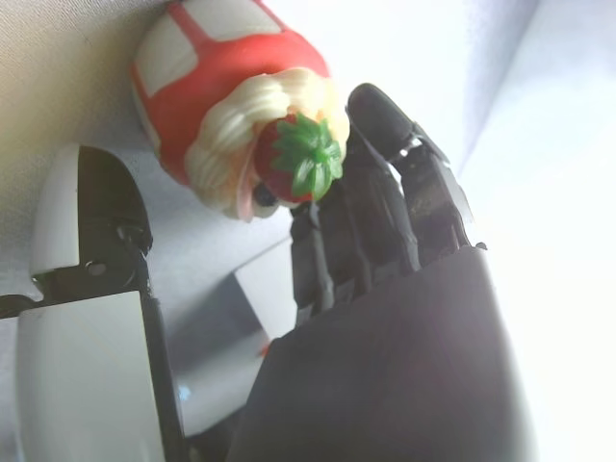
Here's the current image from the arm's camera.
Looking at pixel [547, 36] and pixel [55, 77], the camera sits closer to pixel [55, 77].
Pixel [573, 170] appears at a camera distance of 24.1 centimetres.
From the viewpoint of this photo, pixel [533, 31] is 21.4 centimetres away.
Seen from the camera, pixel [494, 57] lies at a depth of 22.1 centimetres.
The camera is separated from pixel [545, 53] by 21.4 centimetres.
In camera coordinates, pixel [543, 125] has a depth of 24.1 centimetres.
